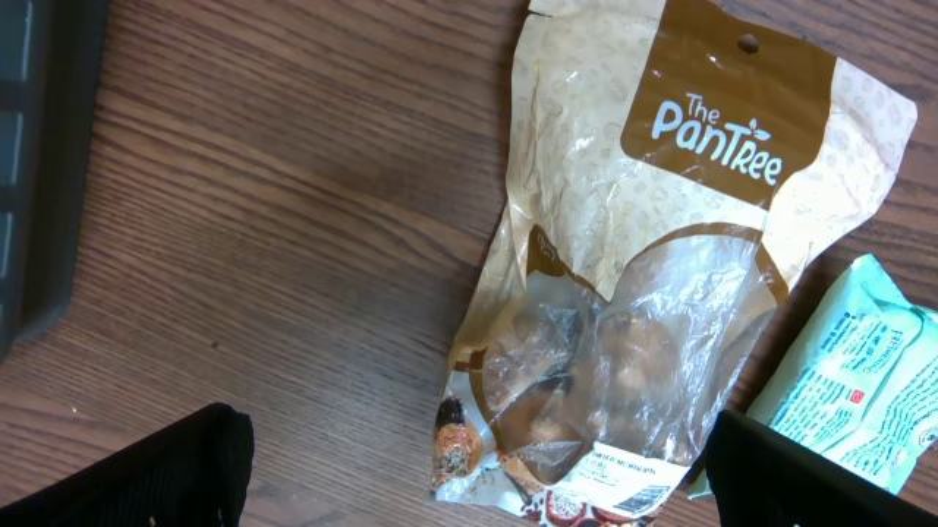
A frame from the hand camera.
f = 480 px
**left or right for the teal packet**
right

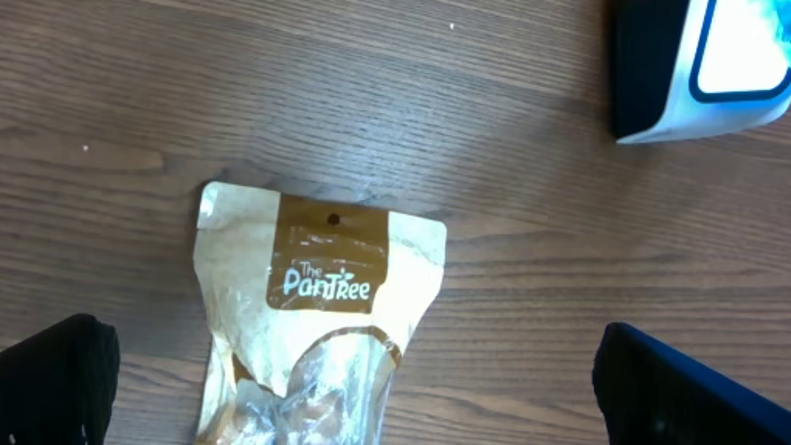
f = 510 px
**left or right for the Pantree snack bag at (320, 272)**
left

